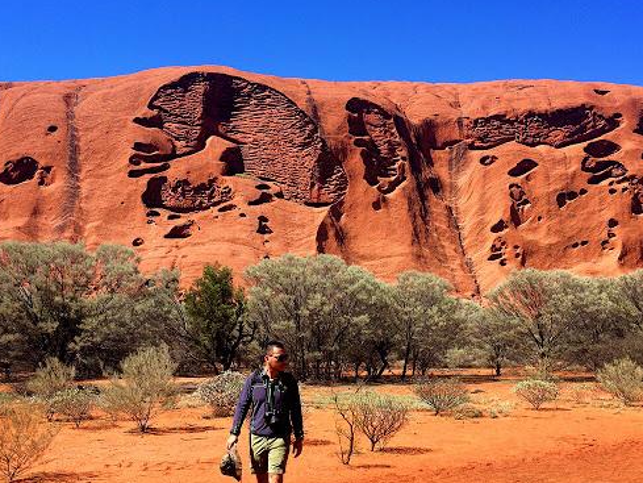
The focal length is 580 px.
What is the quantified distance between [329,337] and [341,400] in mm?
11816

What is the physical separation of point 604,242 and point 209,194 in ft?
137

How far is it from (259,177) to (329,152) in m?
8.72

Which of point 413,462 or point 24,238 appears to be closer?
point 413,462

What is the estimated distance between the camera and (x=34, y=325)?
23943 millimetres

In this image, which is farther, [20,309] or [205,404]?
[20,309]

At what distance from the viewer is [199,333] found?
94.3 feet

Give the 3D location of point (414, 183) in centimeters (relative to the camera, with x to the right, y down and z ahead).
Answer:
(1091, -673, 6778)

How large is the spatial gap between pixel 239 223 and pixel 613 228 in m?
39.2

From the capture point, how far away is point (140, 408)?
43.3 ft

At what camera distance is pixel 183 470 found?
8.72 metres

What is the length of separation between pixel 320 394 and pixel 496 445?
1158 cm

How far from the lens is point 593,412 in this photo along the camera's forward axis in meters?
14.8

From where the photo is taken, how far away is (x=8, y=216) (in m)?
56.4

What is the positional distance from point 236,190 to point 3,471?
176 ft

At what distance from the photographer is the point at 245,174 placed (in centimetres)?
6419

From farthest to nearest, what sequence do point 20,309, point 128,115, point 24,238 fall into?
point 128,115 > point 24,238 > point 20,309

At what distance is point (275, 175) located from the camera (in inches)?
2556

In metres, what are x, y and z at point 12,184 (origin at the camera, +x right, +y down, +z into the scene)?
(-30.88, -5.61, 60.08)

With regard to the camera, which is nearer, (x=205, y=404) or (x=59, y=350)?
(x=205, y=404)

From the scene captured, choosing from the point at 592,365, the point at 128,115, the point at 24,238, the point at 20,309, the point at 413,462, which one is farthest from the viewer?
the point at 128,115

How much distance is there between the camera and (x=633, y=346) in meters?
24.5

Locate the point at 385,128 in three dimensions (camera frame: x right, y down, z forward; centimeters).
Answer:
(790, -1377, 7135)
